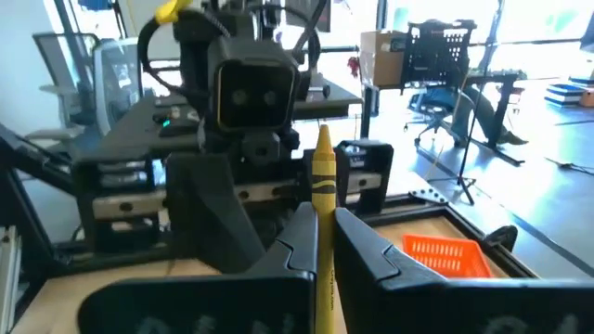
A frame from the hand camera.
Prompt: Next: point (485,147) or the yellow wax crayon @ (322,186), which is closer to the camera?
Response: The yellow wax crayon @ (322,186) is the nearer one.

